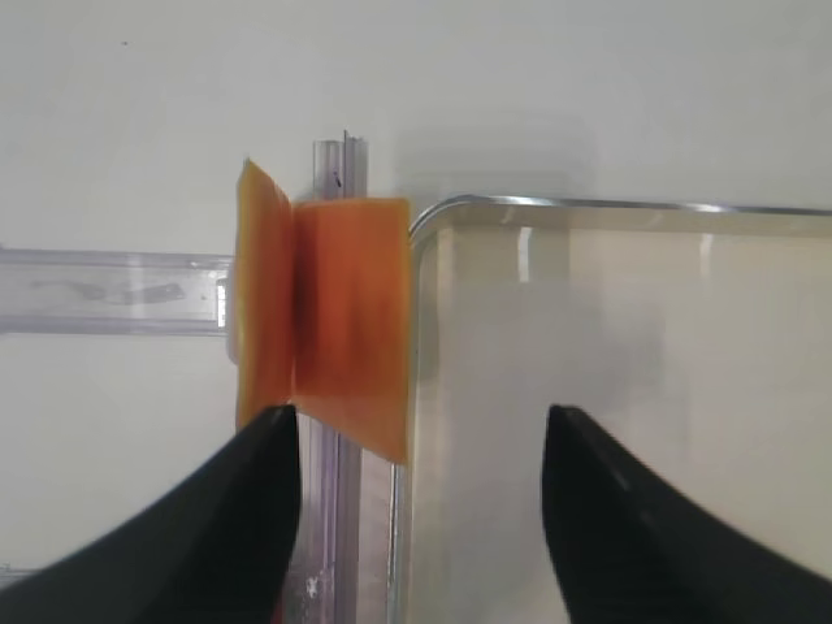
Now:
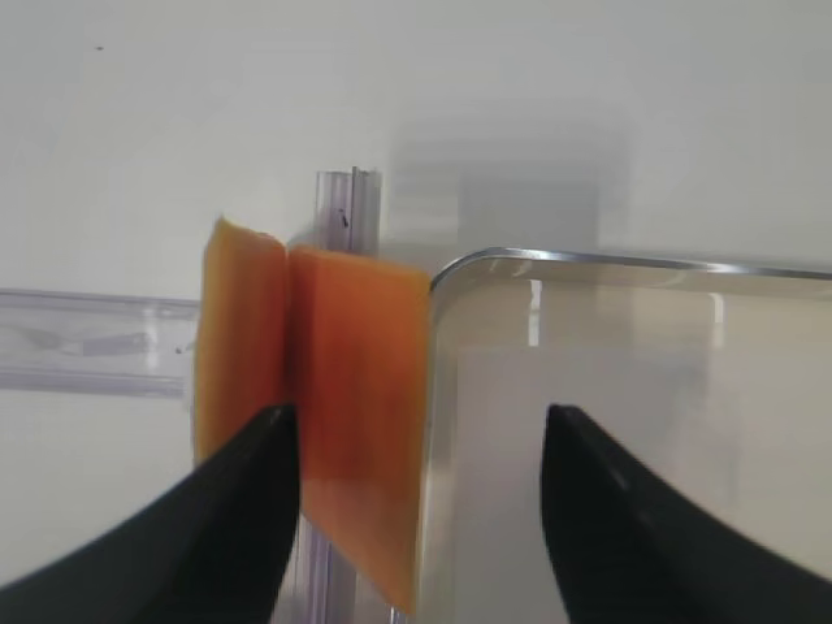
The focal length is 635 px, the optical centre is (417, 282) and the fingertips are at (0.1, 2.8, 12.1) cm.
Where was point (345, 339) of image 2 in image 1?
[342, 275]
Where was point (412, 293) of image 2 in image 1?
[397, 219]
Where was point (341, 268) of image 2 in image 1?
[337, 212]
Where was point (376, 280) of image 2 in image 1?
[366, 214]
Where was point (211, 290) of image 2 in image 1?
[244, 221]
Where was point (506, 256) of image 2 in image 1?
[484, 202]
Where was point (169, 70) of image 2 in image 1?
[184, 60]
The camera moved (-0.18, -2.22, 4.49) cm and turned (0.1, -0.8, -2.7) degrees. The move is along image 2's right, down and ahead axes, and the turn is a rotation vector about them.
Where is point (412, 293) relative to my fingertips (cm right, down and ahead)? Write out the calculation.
In image 1: (397, 219)
Lens distortion: small
Without the rotation = (397, 219) rotated by (-0.1, 0.8, 2.7) degrees = (409, 219)
Disparity in y = 219 - 293 = -74 px
Pixels from centre = 219 - 282 = -63 px
Depth = (focal length * move down - pixels from centre * move ahead) / disparity = (635 * (-2.22) - (-63) * 4.49) / (-74) = (-1409.7 - (-282.87)) / (-74) = -1126.83 / (-74) = 15.2 cm
Right of the camera = (x - centre x) * depth / focal length = (412 - 417) * 15.2 / 635 = -0.1 cm
Down from the camera = (y - centre y) * depth / focal length = (293 - 282) * 15.2 / 635 = 0.3 cm
From the fingertips = (right, down, depth) - fingertips = (-0.1, 0.3, 15.2) - (0.1, 2.8, 12.1) = (-0.2, -2.5, 3.1) cm
If I closed now, would that point be between the fingertips? no
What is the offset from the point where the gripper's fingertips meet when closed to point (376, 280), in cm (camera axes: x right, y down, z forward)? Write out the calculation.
In image 1: (366, 214)
Lens distortion: small
Without the rotation = (366, 214) rotated by (-0.1, 0.8, 2.7) degrees = (378, 213)
Disparity in y = 213 - 280 = -67 px
Pixels from centre = 213 - 282 = -69 px
Depth = (focal length * move down - pixels from centre * move ahead) / disparity = (635 * (-2.22) - (-69) * 4.49) / (-67) = (-1409.7 - (-309.81)) / (-67) = -1099.89 / (-67) = 16.4 cm
Right of the camera = (x - centre x) * depth / focal length = (376 - 417) * 16.4 / 635 = -1.1 cm
Down from the camera = (y - centre y) * depth / focal length = (280 - 282) * 16.4 / 635 = -0.1 cm
From the fingertips = (right, down, depth) - fingertips = (-1.1, -0.1, 16.4) - (0.1, 2.8, 12.1) = (-1.2, -2.9, 4.3) cm
If I closed now, would that point be between the fingertips? no
